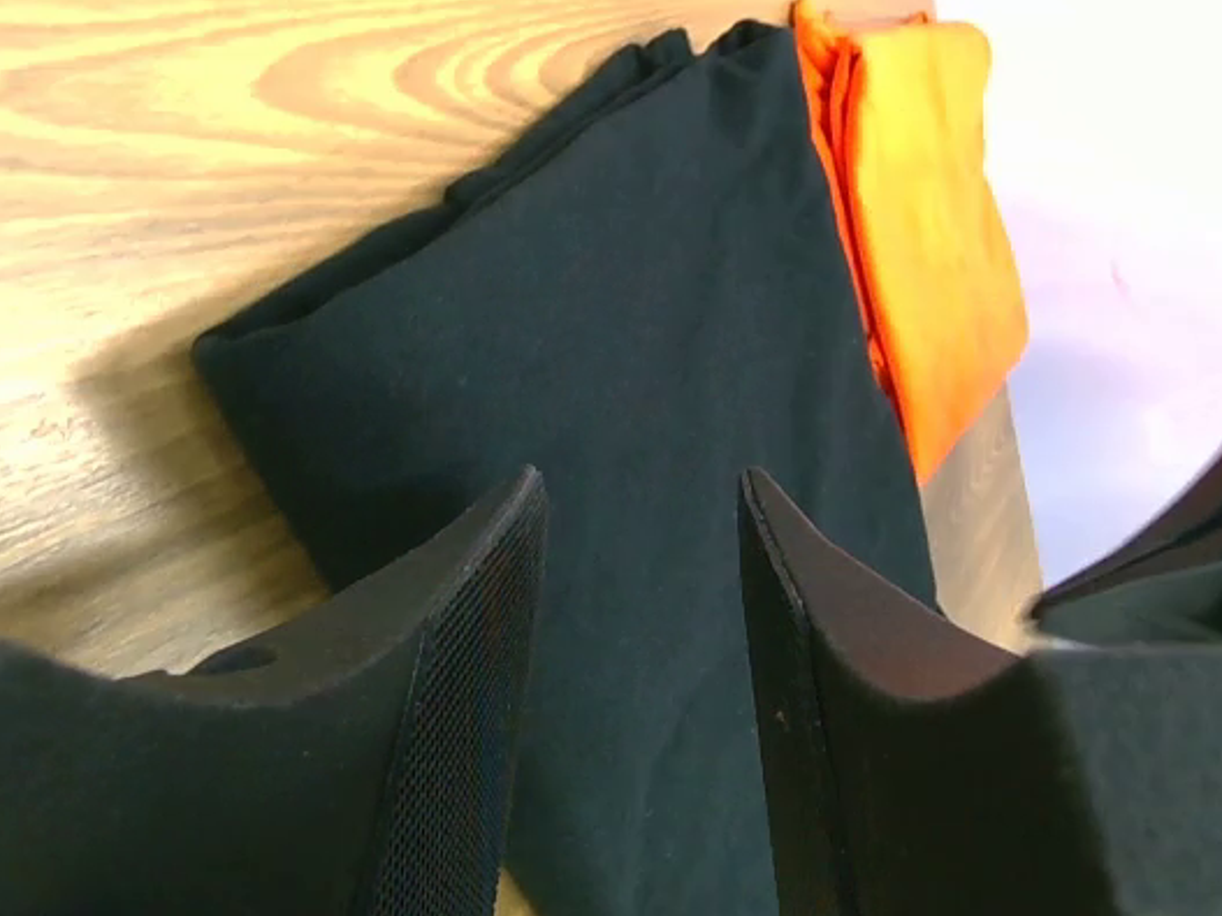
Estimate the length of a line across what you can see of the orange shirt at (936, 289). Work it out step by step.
Physical size ≈ 20.2 cm
Edges: (889, 27), (963, 433)
Apparent size = sqrt((963 - 889)^2 + (433 - 27)^2) = 413 px
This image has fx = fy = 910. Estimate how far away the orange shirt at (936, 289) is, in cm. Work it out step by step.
Depth = focal length * physical size / apparent size = 910 * 20.2 / 413 = 44.5 cm
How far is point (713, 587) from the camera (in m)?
0.273
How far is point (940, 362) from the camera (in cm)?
43.9
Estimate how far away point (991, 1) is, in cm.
60.2
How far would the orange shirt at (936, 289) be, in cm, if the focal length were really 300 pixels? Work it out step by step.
Depth = focal length * physical size / apparent size = 300 * 20.2 / 413 = 14.7 cm
